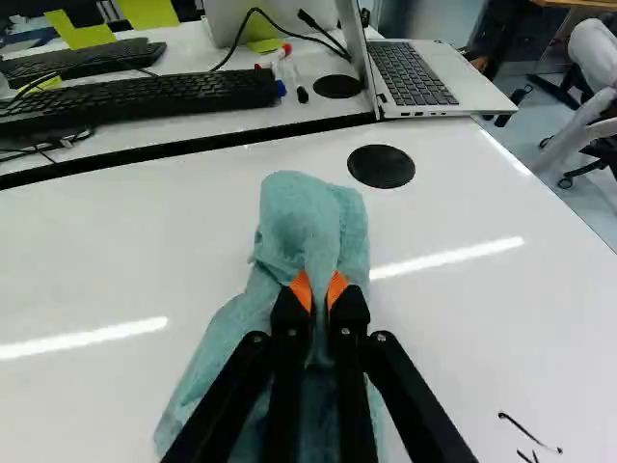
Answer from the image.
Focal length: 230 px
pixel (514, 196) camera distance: 0.277 meters.
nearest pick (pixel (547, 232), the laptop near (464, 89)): Pixel (547, 232).
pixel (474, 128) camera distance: 0.355 meters.
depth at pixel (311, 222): 0.156 meters.
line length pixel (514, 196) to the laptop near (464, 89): 0.234 meters.
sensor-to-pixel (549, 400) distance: 0.163 meters.
